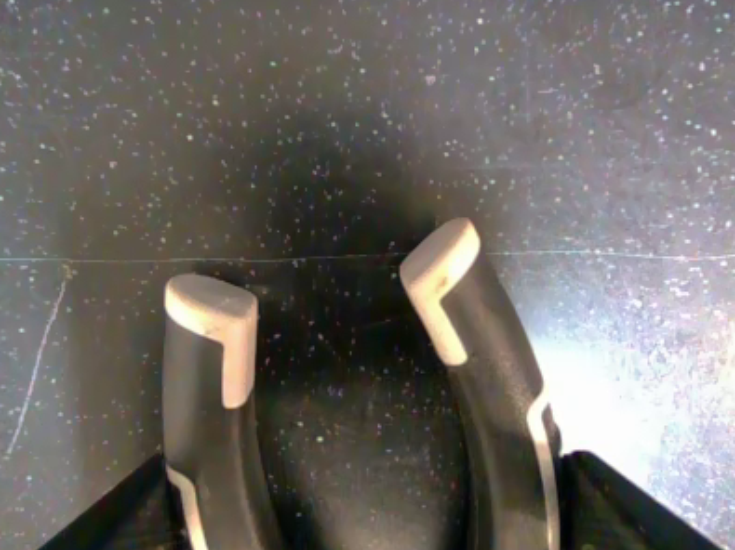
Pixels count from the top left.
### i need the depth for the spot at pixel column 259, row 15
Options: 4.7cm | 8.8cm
8.8cm

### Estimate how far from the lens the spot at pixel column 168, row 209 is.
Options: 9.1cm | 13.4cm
9.1cm

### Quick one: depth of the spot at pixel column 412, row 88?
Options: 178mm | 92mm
92mm

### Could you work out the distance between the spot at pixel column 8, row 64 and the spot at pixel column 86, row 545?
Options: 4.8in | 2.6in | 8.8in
2.6in

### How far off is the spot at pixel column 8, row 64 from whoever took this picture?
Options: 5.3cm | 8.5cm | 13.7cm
8.5cm

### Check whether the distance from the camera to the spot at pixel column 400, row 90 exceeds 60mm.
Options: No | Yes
Yes

